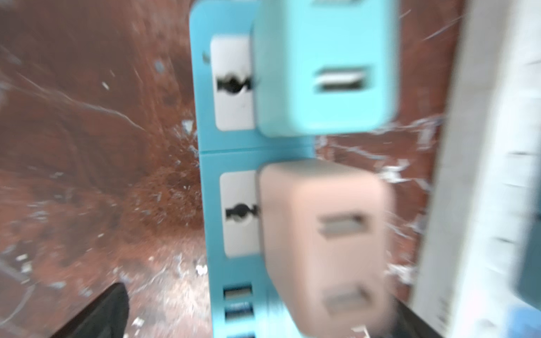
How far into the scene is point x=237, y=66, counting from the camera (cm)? 9.6 centimeters.
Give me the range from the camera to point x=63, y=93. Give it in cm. 10.3 centimeters.
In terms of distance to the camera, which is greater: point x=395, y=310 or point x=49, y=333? Point x=49, y=333.
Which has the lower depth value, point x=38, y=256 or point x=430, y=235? Point x=38, y=256.
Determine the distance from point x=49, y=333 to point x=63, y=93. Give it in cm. 11.4 centimeters.
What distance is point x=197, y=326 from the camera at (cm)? 13.2 centimeters.
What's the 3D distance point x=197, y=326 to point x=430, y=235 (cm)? 14.2 centimeters.
